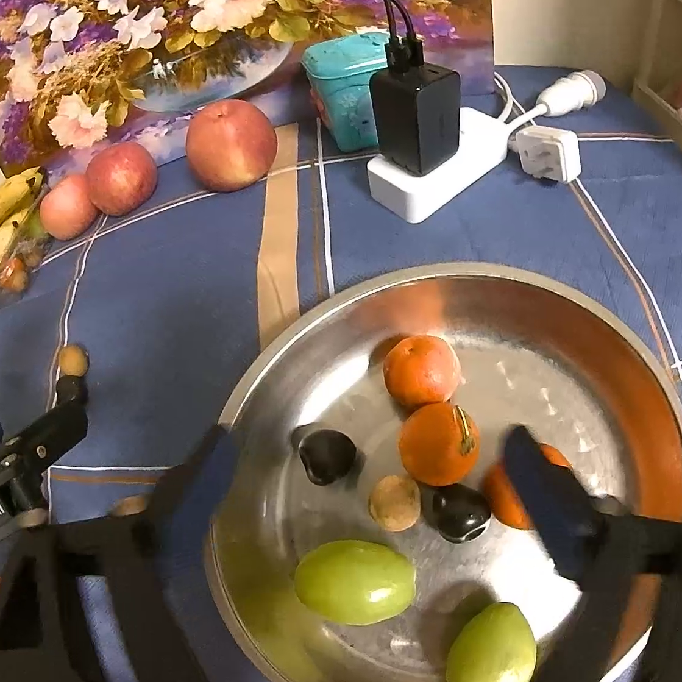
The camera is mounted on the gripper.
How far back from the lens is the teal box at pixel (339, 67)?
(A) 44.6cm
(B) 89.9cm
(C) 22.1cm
C
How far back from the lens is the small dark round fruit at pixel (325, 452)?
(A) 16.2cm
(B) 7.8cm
A
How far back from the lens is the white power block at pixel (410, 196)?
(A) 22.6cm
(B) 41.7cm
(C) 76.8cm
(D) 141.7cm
A
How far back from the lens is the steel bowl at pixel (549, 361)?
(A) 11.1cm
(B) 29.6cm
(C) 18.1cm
C
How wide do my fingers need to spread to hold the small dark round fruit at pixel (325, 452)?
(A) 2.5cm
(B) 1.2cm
A
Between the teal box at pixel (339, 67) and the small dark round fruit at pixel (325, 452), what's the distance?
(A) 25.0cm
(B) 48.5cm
A
